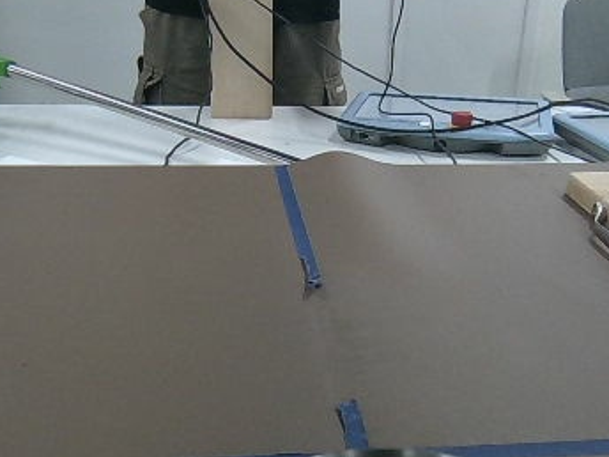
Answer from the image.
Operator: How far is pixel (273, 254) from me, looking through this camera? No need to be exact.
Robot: Maybe 51 centimetres.
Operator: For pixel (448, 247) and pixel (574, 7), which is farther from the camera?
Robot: Pixel (574, 7) is the more distant one.
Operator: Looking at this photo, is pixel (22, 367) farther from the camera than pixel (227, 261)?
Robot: No
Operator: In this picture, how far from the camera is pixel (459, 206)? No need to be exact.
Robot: It's roughly 60 centimetres from the lens.
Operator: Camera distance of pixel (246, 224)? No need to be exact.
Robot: About 56 centimetres.
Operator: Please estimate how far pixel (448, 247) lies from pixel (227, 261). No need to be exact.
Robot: About 14 centimetres.
